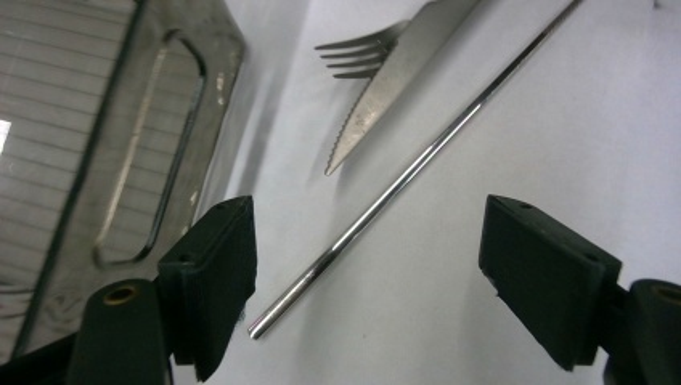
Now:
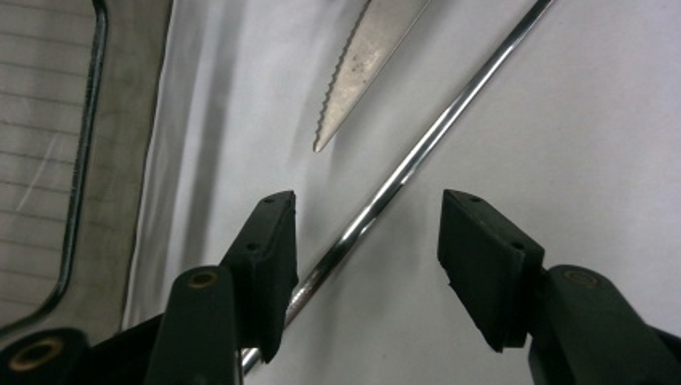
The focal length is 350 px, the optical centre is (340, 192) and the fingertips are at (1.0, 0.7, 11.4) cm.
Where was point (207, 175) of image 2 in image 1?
[248, 189]
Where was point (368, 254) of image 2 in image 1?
[358, 255]
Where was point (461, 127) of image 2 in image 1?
[432, 168]
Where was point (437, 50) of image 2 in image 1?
[417, 114]
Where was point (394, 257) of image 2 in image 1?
[377, 258]
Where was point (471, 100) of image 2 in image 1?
[439, 149]
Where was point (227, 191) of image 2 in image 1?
[260, 201]
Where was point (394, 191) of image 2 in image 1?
[380, 210]
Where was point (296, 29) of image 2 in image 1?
[320, 94]
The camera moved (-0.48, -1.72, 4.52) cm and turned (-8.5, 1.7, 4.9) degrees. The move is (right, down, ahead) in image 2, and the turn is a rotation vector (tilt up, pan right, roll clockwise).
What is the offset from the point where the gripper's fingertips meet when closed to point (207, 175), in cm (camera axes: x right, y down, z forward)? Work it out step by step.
In image 1: (248, 189)
Lens distortion: small
With the camera's turn undone = (248, 189) rotated by (8.5, -1.7, -4.9) degrees = (234, 145)
Parallax in y = 145 - 175 = -30 px
Pixels from centre = 145 - 192 = -47 px
Depth = (focal length × move down - pixels from centre × move ahead) / parallax = (350 × (-1.72) - (-47) × 4.52) / (-30) = (-602 - (-212.44)) / (-30) = -389.56 / (-30) = 13.0 cm
Right of the camera = (x - centre x) × depth / focal length = (207 - 340) × 13.0 / 350 = -4.9 cm
Down from the camera = (y - centre y) × depth / focal length = (175 - 192) × 13.0 / 350 = -0.6 cm
Offset = (right, down, depth) - fingertips = (-4.9, -0.6, 13.0) - (1.0, 0.7, 11.4) = (-5.9, -1.3, 1.6) cm
Between the fingers? no
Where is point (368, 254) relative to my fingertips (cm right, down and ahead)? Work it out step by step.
In image 1: (358, 255)
Lens distortion: small
With the camera's turn undone = (358, 255) rotated by (8.5, -1.7, -4.9) degrees = (350, 201)
Parallax in y = 201 - 254 = -53 px
Pixels from centre = 201 - 192 = 9 px
Depth = (focal length × move down - pixels from centre × move ahead) / parallax = (350 × (-1.72) - 9 × 4.52) / (-53) = (-602 - 40.68) / (-53) = -642.68 / (-53) = 12.1 cm
Right of the camera = (x - centre x) × depth / focal length = (368 - 340) × 12.1 / 350 = 1.0 cm
Down from the camera = (y - centre y) × depth / focal length = (254 - 192) × 12.1 / 350 = 2.1 cm
Offset = (right, down, depth) - fingertips = (1.0, 2.1, 12.1) - (1.0, 0.7, 11.4) = (0.0, 1.4, 0.7) cm
Between the fingers? maybe
